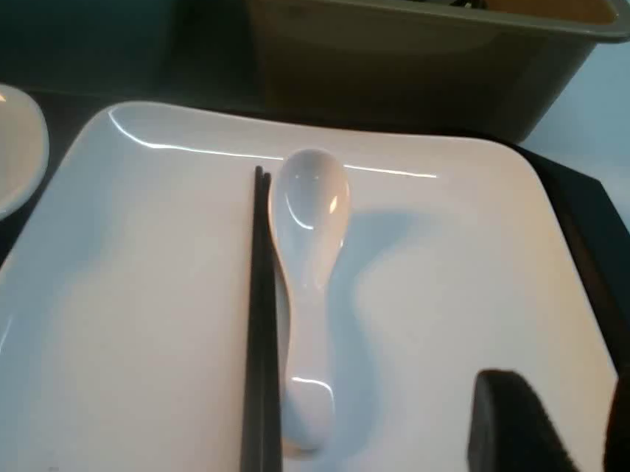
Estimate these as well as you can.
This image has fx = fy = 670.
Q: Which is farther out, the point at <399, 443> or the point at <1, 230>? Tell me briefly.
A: The point at <1, 230> is the more distant one.
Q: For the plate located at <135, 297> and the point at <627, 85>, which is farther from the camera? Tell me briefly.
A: The point at <627, 85> is the farther one.
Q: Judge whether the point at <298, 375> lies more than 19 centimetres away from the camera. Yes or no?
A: yes
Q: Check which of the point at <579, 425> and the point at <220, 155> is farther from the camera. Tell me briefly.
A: That would be the point at <220, 155>.
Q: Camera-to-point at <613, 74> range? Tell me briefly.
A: It's 50 centimetres away.
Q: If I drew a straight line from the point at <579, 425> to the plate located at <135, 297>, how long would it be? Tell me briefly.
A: Around 18 centimetres, point to point.
